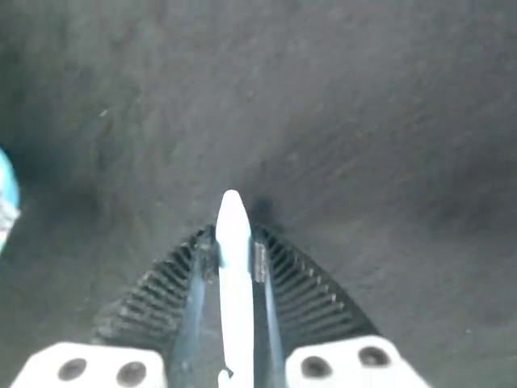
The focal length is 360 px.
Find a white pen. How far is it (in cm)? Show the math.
Location: (232, 228)
Edge pixels: (220, 289), (251, 288)
Size in the image = sqrt((251 - 220)^2 + (289 - 288)^2) = 31 px
Physical size: about 1.1 cm
Distance = focal length * physical size / size in the image = 360 * 1.1 / 31 = 12.8 cm
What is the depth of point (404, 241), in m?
0.134
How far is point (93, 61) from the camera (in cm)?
11.5
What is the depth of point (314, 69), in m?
0.112
